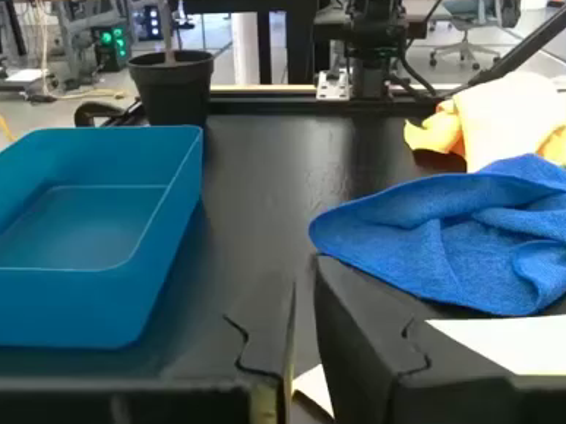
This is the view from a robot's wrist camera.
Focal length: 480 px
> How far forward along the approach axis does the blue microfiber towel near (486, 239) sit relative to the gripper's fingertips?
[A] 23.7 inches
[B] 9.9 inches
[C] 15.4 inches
[B]
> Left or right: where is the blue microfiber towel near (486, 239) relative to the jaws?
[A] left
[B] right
[B]
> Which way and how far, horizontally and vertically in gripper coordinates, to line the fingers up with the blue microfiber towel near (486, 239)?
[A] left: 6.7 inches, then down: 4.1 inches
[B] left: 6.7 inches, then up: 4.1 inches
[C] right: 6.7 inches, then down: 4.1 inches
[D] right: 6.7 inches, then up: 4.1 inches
[C]
